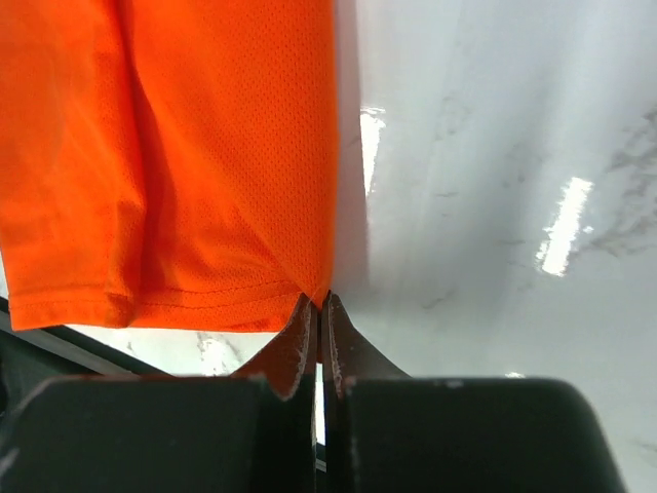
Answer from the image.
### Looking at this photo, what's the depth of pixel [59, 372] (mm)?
232 millimeters.

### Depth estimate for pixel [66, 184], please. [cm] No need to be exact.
17 centimeters.

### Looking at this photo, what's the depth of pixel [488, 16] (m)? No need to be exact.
0.11 meters.

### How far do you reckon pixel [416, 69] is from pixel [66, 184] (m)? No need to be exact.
0.15 meters.

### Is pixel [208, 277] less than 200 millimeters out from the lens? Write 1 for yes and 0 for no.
1

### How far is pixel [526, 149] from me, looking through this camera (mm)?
117 millimeters.

